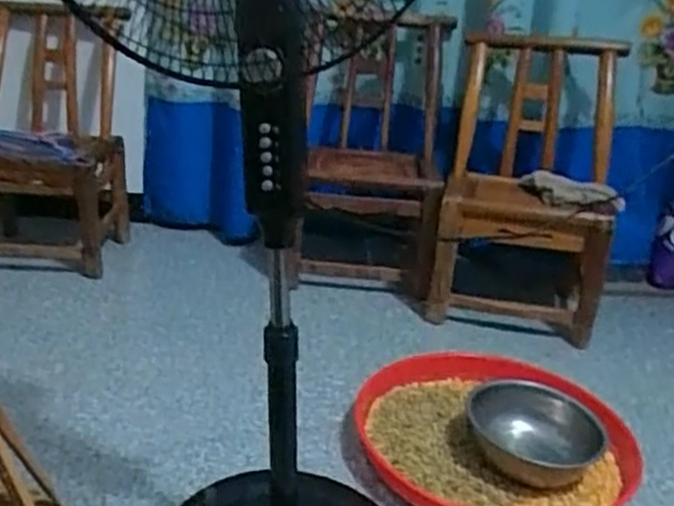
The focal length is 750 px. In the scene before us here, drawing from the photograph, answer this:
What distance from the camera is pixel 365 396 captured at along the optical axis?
1.38m

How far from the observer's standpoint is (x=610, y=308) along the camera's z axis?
68.87 inches

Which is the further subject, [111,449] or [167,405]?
[167,405]

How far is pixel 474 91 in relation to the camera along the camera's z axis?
71.05 inches

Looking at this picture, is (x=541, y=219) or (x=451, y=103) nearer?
(x=541, y=219)

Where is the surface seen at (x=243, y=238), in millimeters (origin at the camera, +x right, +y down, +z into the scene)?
(-239, -37, 1882)

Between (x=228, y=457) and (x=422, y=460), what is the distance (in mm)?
317

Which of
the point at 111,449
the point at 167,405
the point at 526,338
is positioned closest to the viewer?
the point at 111,449

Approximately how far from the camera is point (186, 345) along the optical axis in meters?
1.51

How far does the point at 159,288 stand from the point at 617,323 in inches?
40.66

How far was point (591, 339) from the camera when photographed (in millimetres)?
1636

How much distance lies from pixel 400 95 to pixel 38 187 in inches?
36.08

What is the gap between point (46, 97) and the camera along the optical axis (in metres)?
1.72

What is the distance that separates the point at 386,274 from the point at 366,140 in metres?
0.35

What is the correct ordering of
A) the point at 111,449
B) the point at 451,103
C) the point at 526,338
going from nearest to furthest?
the point at 111,449 < the point at 526,338 < the point at 451,103

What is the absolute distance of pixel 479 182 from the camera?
168.9cm

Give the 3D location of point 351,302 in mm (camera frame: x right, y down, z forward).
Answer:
(33, 117, 1758)

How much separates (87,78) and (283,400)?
1055mm

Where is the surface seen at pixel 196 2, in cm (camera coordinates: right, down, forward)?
(-11.6, -20.5, 60.6)

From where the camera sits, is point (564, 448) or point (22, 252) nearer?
point (564, 448)

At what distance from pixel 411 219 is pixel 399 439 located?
605mm

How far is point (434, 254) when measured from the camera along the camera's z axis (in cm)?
180.3

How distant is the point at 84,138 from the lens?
1.68 m
